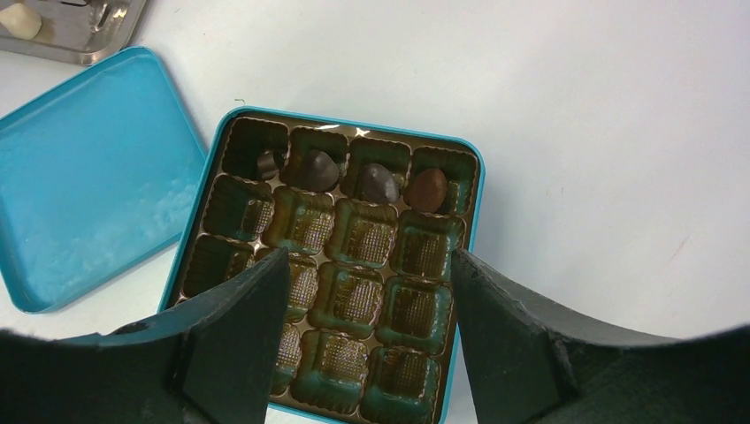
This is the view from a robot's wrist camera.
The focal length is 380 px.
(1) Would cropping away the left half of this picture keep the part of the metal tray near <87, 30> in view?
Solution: No
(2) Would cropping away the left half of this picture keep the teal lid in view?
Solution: No
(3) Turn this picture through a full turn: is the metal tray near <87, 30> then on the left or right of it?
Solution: Left
